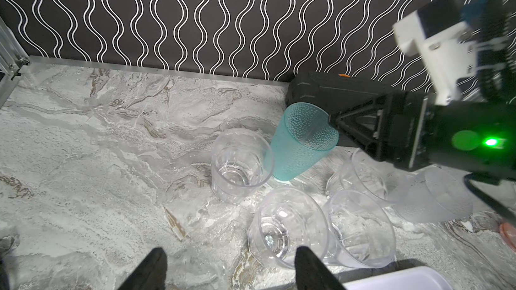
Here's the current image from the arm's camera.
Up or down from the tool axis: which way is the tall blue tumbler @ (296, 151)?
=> Down.
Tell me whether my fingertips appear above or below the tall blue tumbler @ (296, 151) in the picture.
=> Below.
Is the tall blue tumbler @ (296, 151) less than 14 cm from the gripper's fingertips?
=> No.
